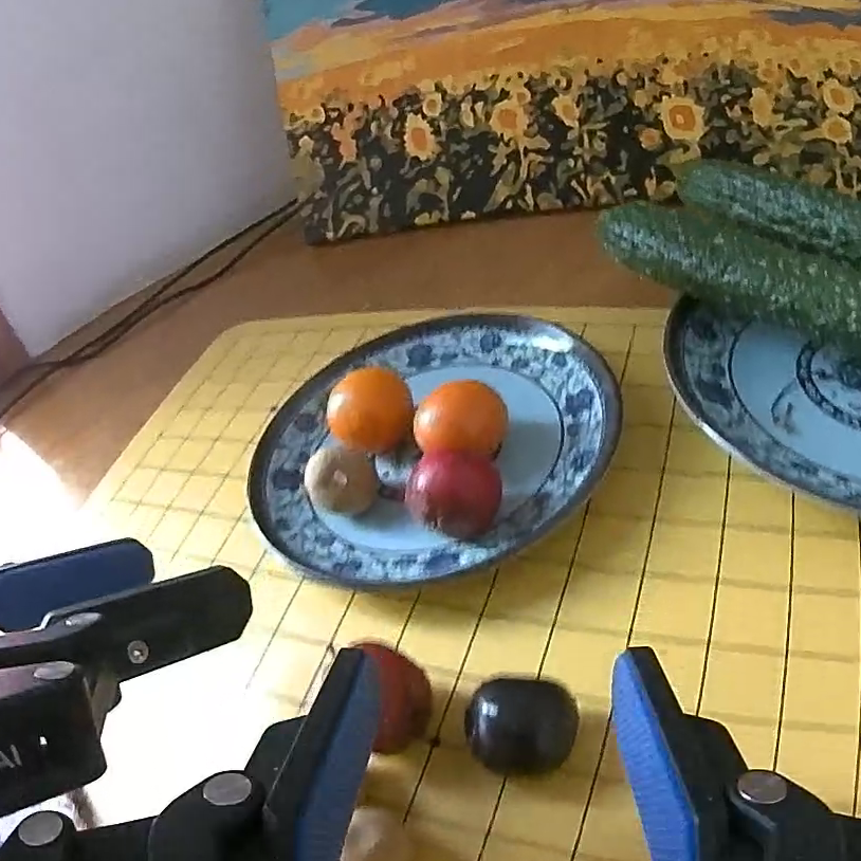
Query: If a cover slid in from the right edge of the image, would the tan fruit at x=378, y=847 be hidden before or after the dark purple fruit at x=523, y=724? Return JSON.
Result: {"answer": "after"}
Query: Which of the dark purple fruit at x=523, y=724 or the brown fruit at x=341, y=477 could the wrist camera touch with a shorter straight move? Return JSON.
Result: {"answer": "the dark purple fruit"}
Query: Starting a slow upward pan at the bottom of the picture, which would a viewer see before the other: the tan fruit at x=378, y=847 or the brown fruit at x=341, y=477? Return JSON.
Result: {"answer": "the tan fruit"}
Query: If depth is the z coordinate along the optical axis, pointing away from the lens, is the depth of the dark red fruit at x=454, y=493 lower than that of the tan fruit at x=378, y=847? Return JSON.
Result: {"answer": "no"}
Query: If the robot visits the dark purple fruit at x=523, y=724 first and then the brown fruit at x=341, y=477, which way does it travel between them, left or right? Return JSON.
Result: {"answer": "left"}
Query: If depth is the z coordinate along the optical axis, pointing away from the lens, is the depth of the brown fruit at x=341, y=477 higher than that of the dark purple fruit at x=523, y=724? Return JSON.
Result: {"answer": "yes"}
